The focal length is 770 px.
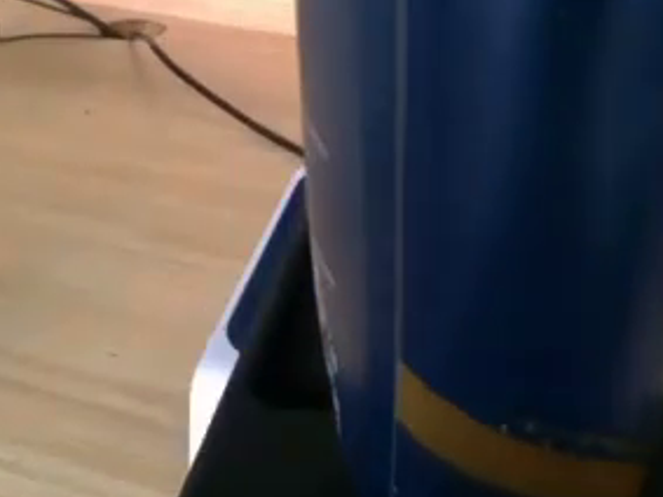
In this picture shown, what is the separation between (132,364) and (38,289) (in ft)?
0.21

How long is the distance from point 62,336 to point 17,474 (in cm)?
6.3

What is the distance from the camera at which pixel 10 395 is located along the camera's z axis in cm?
26.8

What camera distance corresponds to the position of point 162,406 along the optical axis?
263mm

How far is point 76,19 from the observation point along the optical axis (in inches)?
22.61

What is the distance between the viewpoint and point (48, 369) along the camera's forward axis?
27.8 centimetres

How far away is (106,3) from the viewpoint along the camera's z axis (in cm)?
60.4

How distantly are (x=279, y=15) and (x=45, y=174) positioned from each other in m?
0.24

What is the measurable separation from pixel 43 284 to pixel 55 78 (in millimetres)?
218

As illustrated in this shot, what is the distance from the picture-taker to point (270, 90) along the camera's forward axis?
0.49m

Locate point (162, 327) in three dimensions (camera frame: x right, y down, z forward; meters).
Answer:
(-0.063, 0.029, 0.297)

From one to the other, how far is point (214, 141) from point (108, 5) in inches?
9.61

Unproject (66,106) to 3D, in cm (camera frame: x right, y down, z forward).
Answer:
(-15.5, -8.4, 46.0)

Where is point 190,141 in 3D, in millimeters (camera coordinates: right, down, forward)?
(-76, -59, 425)

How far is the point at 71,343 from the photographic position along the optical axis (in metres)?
0.29

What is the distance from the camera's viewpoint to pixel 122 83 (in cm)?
48.8

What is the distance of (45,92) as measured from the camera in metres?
0.47

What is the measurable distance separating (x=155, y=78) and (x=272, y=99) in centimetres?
8.2
